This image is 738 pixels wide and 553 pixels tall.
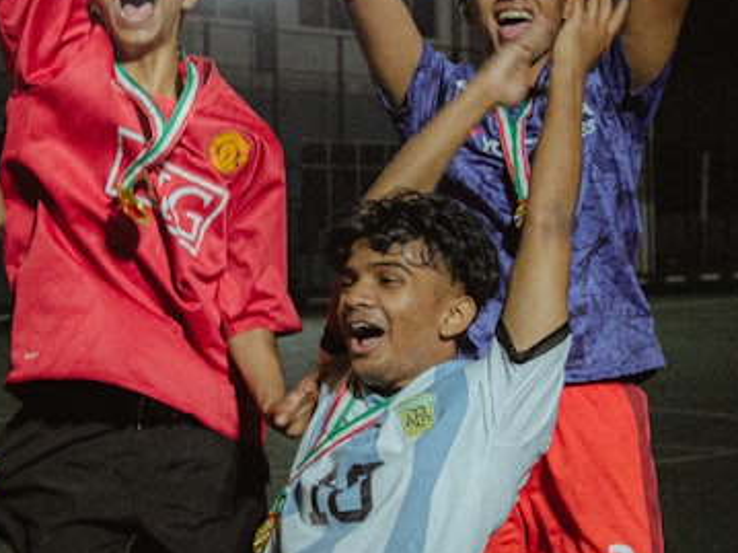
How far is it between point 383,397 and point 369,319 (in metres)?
0.15

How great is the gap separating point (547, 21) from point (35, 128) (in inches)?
43.1

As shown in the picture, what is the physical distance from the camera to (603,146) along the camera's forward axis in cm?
348

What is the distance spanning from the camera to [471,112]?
306 cm

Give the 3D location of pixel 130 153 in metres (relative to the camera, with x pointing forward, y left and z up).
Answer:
(3.30, 0.51, 0.27)

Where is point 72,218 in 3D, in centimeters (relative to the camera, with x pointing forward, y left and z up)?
(326, 63, 12)

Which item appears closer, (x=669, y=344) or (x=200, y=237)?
(x=200, y=237)

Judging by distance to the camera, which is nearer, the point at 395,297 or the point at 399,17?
the point at 395,297

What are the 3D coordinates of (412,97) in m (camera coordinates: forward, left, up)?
(3.62, -0.10, 0.41)

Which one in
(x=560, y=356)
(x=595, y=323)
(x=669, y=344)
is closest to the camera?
(x=560, y=356)

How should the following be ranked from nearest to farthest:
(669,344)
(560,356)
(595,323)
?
(560,356) → (595,323) → (669,344)

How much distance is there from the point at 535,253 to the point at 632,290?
689mm

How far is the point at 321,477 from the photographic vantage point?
2.82 meters

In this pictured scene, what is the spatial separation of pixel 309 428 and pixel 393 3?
42.0 inches

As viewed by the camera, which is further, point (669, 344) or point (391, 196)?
point (669, 344)

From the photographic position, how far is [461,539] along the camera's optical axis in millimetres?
2751

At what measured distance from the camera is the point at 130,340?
10.6ft

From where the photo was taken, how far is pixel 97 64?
3301 mm

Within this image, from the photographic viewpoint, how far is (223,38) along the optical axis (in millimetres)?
30738

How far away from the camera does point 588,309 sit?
338 centimetres

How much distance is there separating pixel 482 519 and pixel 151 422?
32.5 inches

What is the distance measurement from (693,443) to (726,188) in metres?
29.4

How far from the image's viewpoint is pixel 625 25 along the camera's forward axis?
357 centimetres
